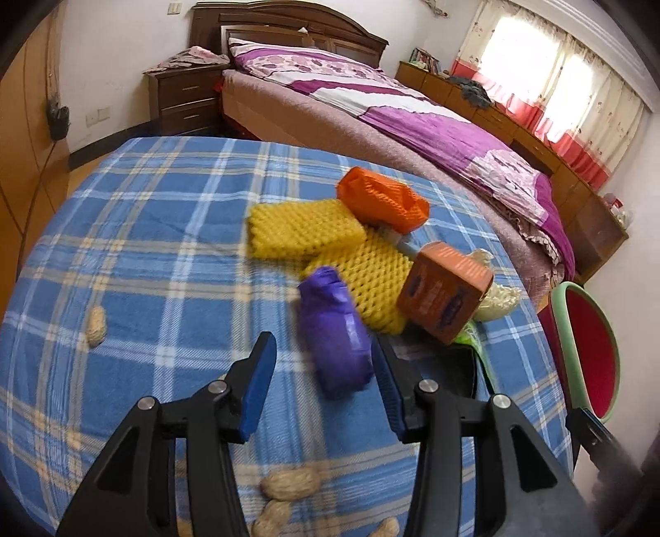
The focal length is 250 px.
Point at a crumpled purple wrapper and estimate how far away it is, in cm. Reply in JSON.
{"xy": [334, 331], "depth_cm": 13.5}
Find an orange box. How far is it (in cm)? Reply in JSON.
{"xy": [446, 289], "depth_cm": 13.8}
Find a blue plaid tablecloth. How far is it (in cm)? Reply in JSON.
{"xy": [164, 248], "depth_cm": 16.7}
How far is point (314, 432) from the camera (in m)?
0.12
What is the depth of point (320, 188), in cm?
26.2
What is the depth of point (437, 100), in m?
2.33
